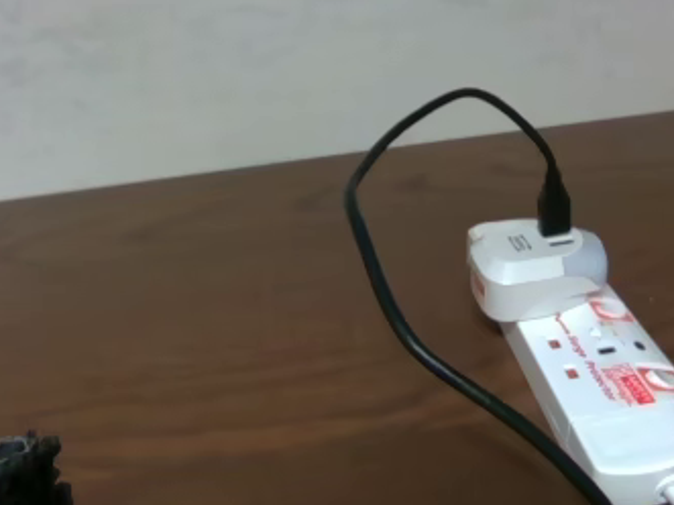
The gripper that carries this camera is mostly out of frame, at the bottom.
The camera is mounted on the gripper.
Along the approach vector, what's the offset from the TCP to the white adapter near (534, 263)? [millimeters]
Approx. 233 millimeters.
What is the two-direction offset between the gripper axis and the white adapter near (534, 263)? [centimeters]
Right 8.5 centimeters, down 7.8 centimeters.
